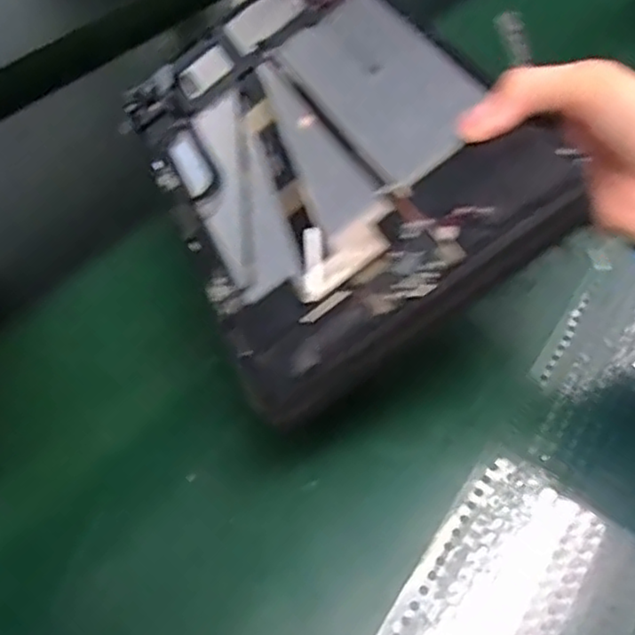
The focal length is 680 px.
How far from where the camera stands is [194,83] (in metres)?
0.38

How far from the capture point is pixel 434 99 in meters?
0.29

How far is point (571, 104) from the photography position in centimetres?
24.8

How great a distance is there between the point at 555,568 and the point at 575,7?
512 millimetres

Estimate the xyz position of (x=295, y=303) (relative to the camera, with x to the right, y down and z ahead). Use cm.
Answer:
(-0.9, -0.6, 27.5)

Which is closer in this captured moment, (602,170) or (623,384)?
(602,170)

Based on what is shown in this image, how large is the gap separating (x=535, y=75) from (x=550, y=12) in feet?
1.45

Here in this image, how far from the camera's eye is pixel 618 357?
0.34 meters

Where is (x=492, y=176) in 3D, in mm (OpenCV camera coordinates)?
(67, -54, 257)

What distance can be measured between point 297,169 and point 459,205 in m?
0.09

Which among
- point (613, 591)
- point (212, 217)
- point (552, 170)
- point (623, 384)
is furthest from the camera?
point (623, 384)

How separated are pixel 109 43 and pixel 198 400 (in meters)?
0.56

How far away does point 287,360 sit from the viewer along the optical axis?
0.26 meters

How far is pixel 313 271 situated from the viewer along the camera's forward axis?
280 millimetres

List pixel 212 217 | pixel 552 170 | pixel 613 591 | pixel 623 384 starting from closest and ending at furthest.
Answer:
1. pixel 552 170
2. pixel 613 591
3. pixel 212 217
4. pixel 623 384

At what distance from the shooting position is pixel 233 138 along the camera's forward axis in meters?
0.34

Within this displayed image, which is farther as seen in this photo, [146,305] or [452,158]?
[146,305]

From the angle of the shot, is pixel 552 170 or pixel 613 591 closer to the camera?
pixel 552 170

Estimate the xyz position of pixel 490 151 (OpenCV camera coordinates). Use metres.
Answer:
(0.067, -0.065, 0.261)

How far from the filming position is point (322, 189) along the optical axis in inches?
11.63

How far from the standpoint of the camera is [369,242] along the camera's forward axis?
0.27 m

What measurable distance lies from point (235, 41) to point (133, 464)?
9.29 inches

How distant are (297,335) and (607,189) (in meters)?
0.13
